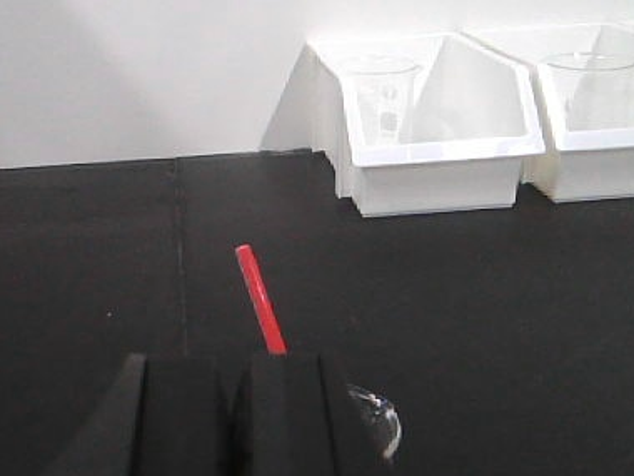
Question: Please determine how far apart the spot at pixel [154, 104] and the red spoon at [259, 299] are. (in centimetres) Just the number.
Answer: 53.8

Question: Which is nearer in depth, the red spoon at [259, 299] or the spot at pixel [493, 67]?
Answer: red spoon at [259, 299]

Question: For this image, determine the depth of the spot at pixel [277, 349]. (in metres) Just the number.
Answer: 0.373

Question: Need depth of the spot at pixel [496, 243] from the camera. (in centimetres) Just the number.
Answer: 64.3

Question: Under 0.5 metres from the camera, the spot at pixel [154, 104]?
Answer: no

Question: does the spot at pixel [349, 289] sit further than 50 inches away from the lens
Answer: no

